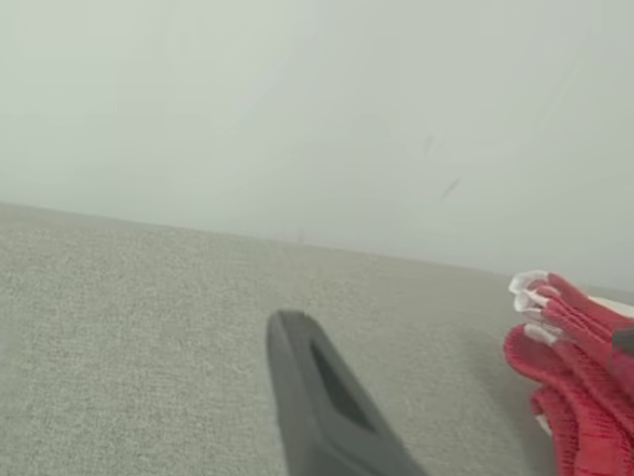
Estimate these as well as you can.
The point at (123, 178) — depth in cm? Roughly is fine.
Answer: 64cm
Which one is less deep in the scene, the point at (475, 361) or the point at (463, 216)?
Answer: the point at (475, 361)
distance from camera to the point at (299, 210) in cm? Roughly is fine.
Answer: 68cm
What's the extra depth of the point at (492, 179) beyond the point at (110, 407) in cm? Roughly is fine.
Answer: 41cm
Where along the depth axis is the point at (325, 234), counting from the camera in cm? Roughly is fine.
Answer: 69cm
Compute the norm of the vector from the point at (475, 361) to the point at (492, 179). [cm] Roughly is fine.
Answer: 33cm
